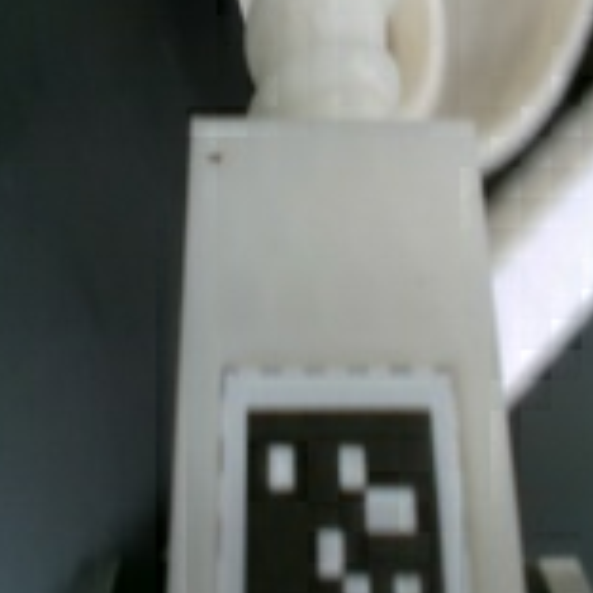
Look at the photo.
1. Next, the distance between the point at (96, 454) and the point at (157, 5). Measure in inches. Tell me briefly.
Approximately 2.8 in.
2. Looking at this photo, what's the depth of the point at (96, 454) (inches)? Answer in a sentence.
It's 6.6 in away.
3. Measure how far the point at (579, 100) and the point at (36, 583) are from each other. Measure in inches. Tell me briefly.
About 7.1 in, straight-line.
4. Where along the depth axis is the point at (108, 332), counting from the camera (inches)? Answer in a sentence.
It's 6.5 in away.
